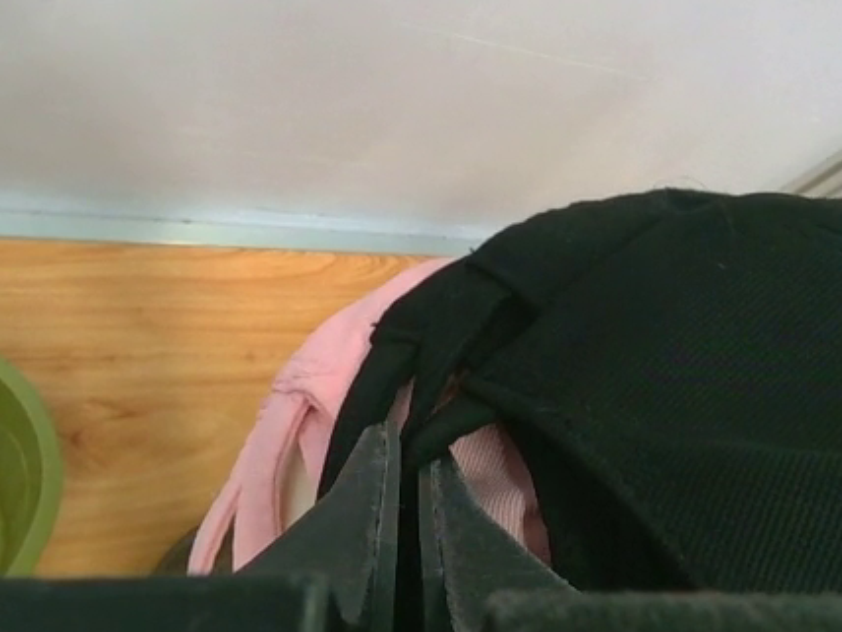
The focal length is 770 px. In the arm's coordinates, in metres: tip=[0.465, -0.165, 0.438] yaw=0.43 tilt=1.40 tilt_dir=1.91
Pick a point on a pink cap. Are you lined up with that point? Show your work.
Pink cap: pixel (274, 449)
Spot straight below the gripper: (409, 453)
Error right in the picture ~ -0.018 m
Error up in the picture ~ 0.008 m
Picture right, in the arm's axes = (cos(yaw), sin(yaw)) = (cos(0.43), sin(0.43)) = (0.909, 0.417)
Picture up, in the arm's axes = (-sin(yaw), cos(yaw)) = (-0.417, 0.909)
Move = error right * picture right + error up * picture up = -0.018 * (0.909, 0.417) + 0.008 * (-0.417, 0.909) = (-0.020, 0.000) m
New position = tip + move = (0.465, -0.165) + (-0.020, 0.000) = (0.445, -0.165) m
Distance to move = sqrt((-0.020)**2 + 0.000**2) = 0.02000 m
Lined up (within 0.02 m)? 0.02000 >= 0.02, so no
